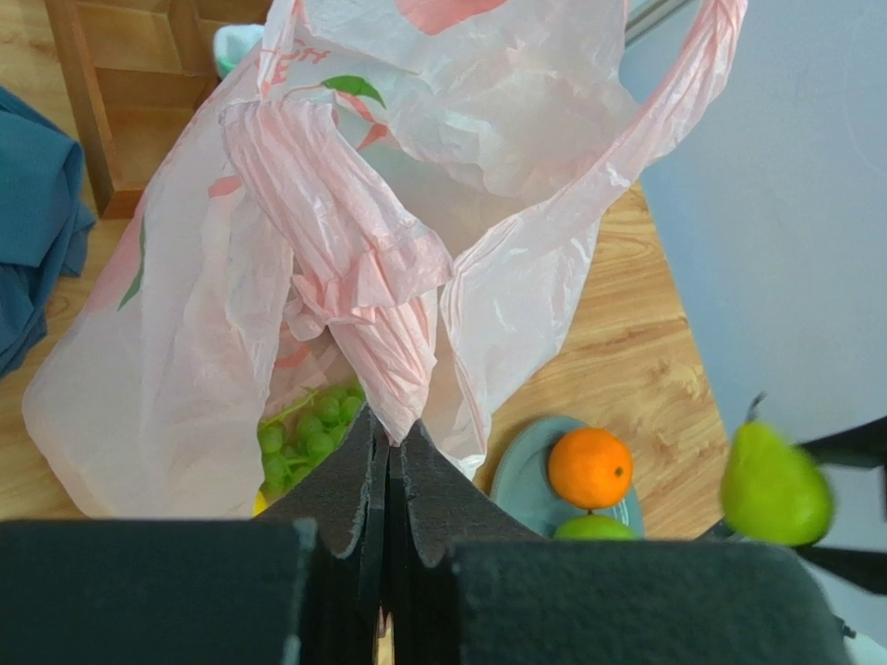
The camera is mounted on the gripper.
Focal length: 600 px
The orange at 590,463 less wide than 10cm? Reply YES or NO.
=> YES
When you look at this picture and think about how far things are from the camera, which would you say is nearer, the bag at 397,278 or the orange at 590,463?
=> the bag
